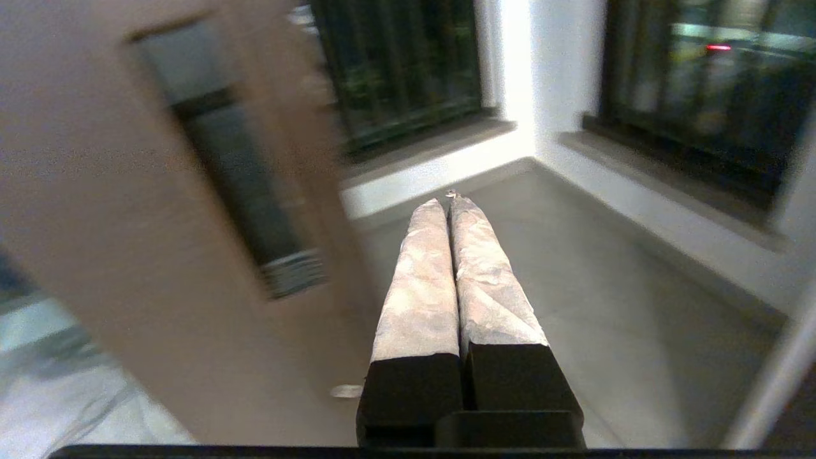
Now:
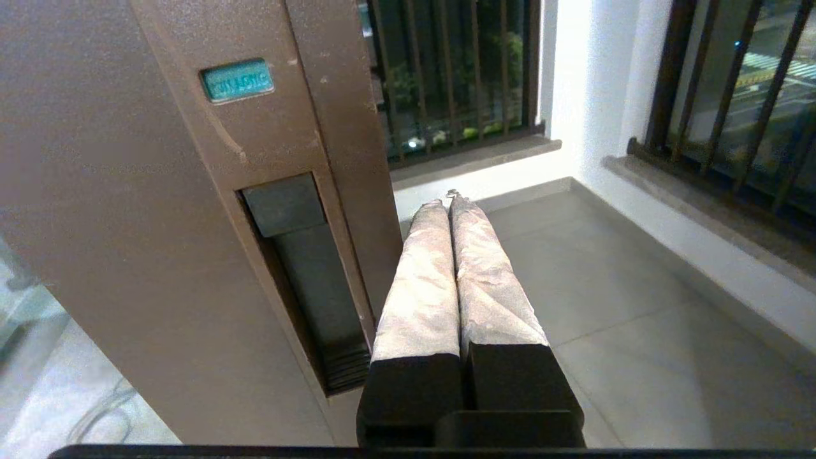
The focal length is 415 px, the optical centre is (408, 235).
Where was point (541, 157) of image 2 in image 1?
[499, 139]
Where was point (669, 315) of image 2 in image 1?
[632, 282]
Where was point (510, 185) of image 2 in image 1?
[472, 170]
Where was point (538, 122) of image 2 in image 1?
[492, 105]
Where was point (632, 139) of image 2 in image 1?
[584, 114]
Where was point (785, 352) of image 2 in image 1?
[741, 305]
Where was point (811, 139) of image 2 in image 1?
[744, 98]
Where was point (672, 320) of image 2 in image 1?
[635, 287]
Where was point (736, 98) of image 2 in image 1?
[675, 67]
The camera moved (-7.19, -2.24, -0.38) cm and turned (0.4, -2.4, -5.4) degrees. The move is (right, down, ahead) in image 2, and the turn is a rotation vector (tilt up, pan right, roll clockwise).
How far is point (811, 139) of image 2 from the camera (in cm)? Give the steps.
In image 1: (744, 98)
Lens distortion: small
With the camera's turn undone = (744, 98) rotated by (-0.4, 2.4, 5.4) degrees = (785, 130)
Parallax in x = 785 - 811 = -26 px
Pixels from centre = 785 - 408 = 377 px
Depth = (focal length * move right - pixels from centre * move ahead) / parallax = (415 * (-7.19) - 377 * (-0.38)) / (-26) = (-2983.85 - (-143.26)) / (-26) = -2840.59 / (-26) = 109.3 cm
